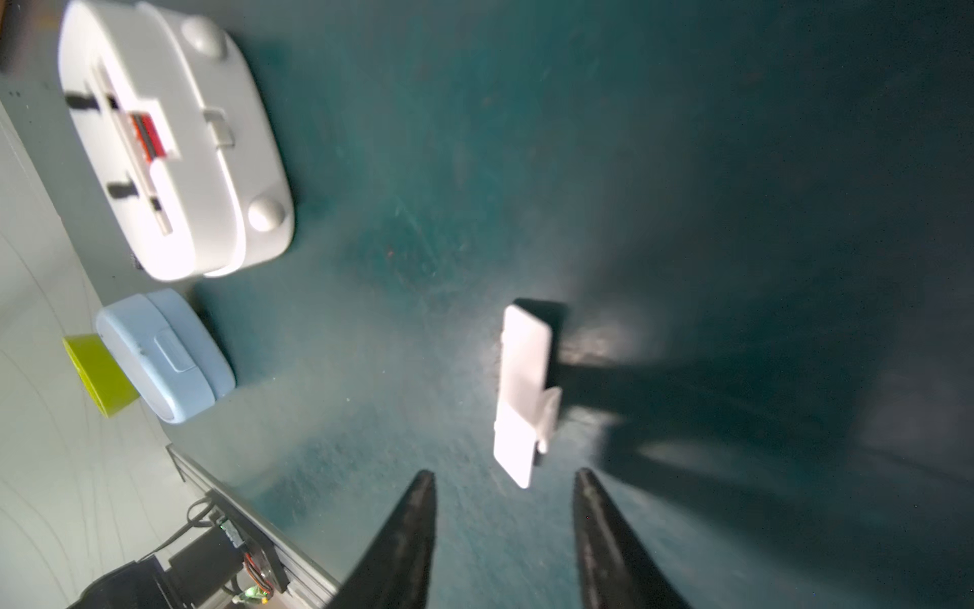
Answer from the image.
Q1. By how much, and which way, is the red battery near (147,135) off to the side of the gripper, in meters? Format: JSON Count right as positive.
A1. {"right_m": -0.123}

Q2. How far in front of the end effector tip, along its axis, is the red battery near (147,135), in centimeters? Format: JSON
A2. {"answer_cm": 6.7}

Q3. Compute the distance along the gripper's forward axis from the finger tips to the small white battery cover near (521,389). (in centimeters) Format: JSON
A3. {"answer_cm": 2.1}

